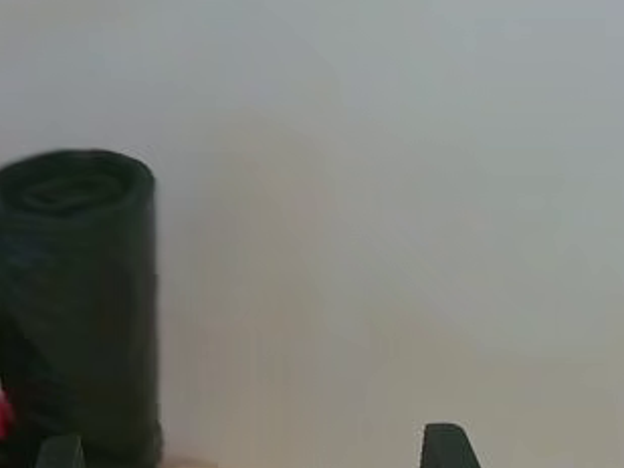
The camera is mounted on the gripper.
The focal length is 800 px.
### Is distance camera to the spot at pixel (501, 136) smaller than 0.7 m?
Yes.

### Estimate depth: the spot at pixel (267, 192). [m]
0.333 m.

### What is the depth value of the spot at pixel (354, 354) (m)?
0.358 m.

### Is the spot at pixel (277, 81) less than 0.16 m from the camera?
No.

